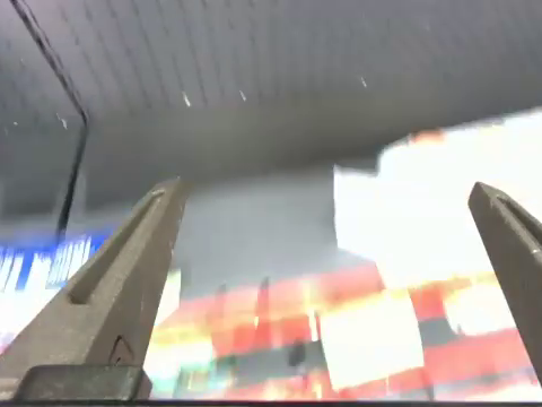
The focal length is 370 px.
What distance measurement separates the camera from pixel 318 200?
410mm

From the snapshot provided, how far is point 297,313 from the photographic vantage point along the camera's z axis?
1.133ft

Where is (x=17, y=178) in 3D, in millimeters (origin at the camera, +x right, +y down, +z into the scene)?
(-312, -31, 481)

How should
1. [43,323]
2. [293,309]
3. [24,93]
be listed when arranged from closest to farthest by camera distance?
[43,323] < [293,309] < [24,93]

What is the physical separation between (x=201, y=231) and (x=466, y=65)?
1.515 feet

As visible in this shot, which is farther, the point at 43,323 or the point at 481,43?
the point at 481,43

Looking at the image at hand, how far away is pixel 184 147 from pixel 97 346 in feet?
1.424

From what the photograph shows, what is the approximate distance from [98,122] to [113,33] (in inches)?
5.06

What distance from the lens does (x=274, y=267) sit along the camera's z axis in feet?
1.192

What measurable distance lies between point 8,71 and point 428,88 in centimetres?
55.1

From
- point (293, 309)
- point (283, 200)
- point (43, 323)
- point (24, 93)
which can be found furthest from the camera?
point (24, 93)

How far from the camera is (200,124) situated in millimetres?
510

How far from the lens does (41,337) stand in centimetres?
6.8

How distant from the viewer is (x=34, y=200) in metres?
0.454

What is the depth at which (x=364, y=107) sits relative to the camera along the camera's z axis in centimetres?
50.3

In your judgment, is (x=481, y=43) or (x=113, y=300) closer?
(x=113, y=300)

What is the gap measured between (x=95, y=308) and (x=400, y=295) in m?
0.324

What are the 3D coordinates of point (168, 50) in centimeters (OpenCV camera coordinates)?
(-12.8, -19.3, 47.9)

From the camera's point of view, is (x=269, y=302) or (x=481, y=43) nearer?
(x=269, y=302)

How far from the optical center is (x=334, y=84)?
21.06 inches

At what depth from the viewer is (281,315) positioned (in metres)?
0.345

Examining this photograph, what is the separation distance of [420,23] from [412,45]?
0.031 meters

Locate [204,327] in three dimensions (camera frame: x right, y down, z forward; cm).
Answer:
(-6.0, 11.4, 34.3)
